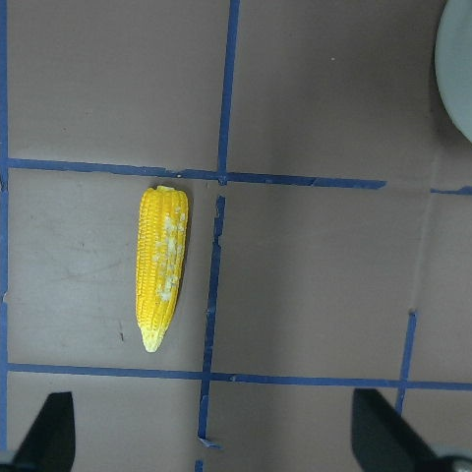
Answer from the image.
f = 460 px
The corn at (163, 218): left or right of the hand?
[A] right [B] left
B
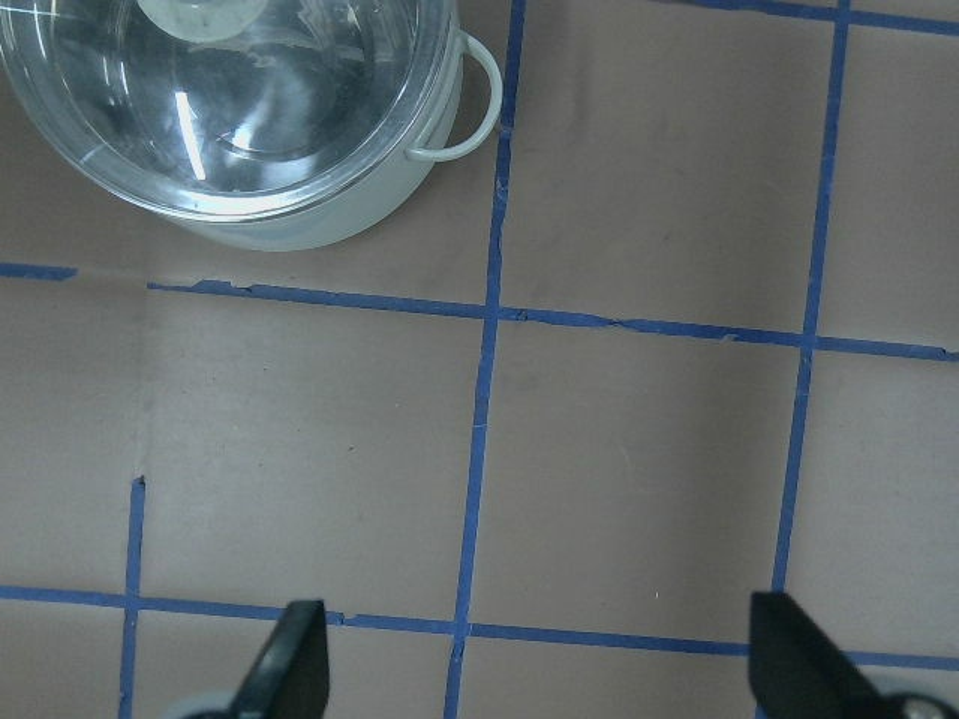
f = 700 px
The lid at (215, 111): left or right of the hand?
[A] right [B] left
B
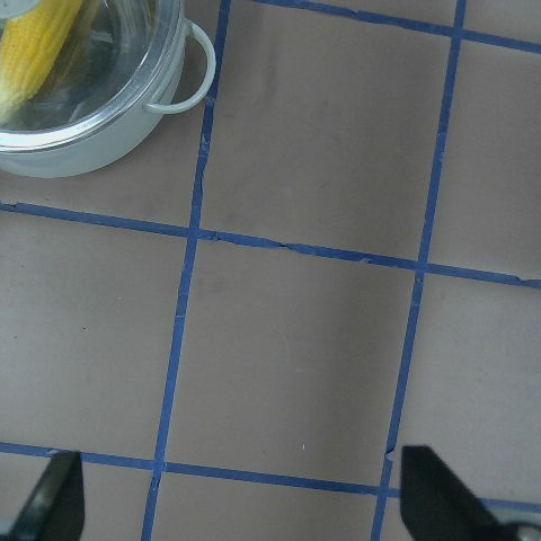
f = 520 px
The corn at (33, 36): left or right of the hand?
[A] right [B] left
B
